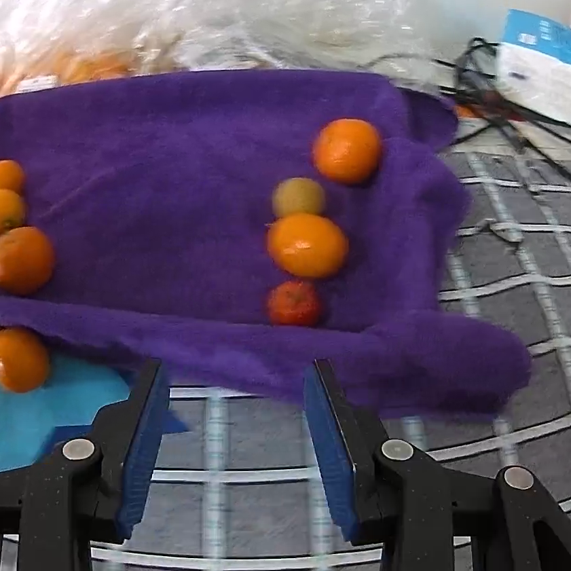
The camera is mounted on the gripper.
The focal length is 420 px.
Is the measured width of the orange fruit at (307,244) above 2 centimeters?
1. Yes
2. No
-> 1. Yes
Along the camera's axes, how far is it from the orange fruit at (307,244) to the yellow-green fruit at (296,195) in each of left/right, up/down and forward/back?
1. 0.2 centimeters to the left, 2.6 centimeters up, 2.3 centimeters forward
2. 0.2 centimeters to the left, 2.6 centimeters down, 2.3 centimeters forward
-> 1. 0.2 centimeters to the left, 2.6 centimeters up, 2.3 centimeters forward
